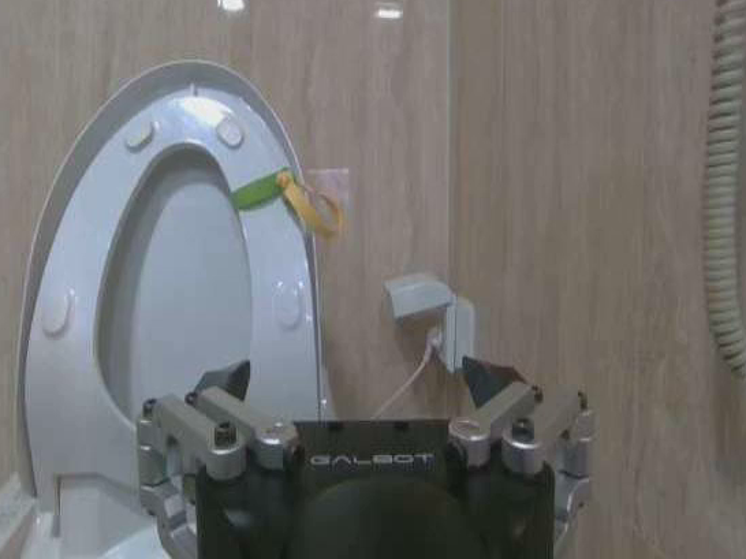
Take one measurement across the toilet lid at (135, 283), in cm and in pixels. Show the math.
Physical size ~ 36.6 cm
Opposite edges: (25, 290), (314, 274)
Size in the image = sqrt((314 - 25)**2 + (290 - 274)**2) = 289 px
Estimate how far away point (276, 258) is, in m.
0.589
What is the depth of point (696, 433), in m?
0.366
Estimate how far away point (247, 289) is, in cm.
63.6
